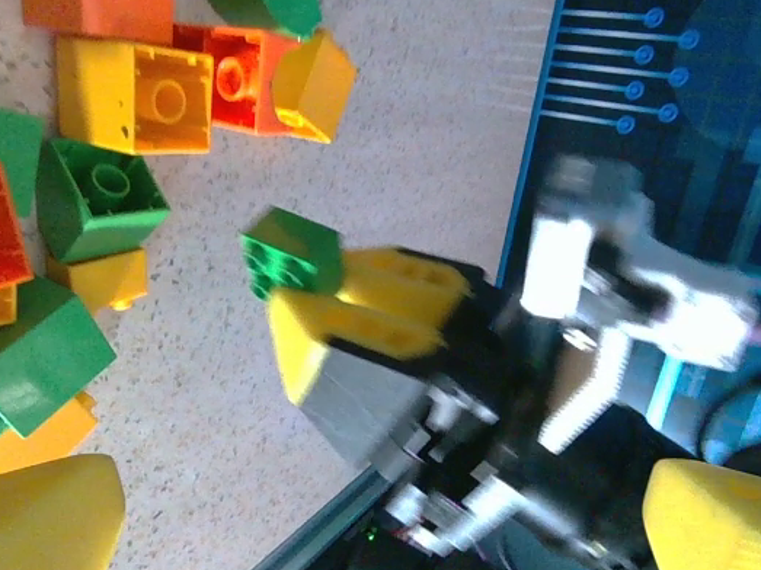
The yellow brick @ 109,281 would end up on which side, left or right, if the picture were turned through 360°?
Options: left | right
left
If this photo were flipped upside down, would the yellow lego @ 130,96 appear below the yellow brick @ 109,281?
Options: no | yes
yes
